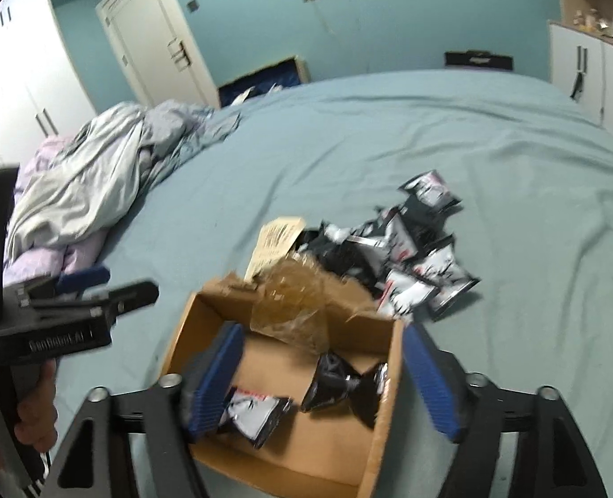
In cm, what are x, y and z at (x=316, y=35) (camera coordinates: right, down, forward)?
(3.6, -132.8, 133.1)

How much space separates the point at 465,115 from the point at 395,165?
0.763 ft

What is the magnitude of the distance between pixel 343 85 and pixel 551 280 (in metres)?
0.771

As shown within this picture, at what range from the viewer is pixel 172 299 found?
1.112ft

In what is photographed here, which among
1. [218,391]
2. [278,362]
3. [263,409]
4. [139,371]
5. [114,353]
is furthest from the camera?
[114,353]

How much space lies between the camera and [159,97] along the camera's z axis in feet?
6.398

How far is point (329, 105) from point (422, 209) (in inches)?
19.67

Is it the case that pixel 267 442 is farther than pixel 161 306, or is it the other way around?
pixel 161 306

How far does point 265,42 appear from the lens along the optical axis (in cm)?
144.1

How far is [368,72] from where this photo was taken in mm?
1433

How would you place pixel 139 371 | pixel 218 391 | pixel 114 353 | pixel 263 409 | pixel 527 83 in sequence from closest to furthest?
1. pixel 218 391
2. pixel 263 409
3. pixel 139 371
4. pixel 114 353
5. pixel 527 83

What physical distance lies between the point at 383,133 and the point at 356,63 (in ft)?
4.461

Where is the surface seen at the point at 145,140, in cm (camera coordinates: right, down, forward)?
(-45.1, -30.0, 62.8)

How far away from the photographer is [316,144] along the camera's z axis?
49.5cm

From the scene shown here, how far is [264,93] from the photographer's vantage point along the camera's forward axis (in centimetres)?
158.2

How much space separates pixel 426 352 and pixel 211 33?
2214 mm

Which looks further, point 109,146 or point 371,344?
point 109,146

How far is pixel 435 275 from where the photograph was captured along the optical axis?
0.218 m

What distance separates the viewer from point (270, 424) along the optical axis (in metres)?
0.180

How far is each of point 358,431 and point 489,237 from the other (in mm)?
234

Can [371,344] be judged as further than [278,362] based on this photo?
No

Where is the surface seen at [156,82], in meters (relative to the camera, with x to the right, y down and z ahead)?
(-1.346, -1.466, 1.840)

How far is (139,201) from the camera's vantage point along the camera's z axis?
0.617 metres
